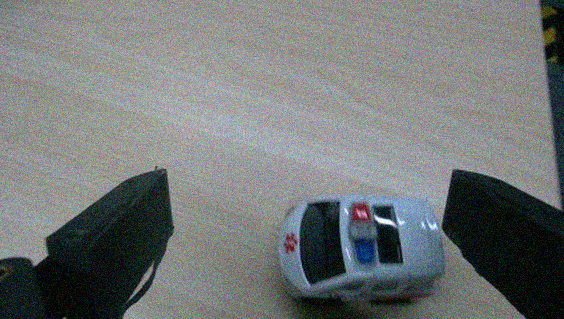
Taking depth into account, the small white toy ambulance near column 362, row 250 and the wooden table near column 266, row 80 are 13 centimetres apart.
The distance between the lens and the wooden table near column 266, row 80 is 19 centimetres.
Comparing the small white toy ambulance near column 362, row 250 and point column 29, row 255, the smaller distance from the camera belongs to the small white toy ambulance near column 362, row 250.
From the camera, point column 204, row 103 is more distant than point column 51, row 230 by 4 centimetres.
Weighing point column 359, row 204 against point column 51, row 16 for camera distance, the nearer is point column 359, row 204.
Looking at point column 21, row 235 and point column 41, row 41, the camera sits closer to point column 21, row 235.
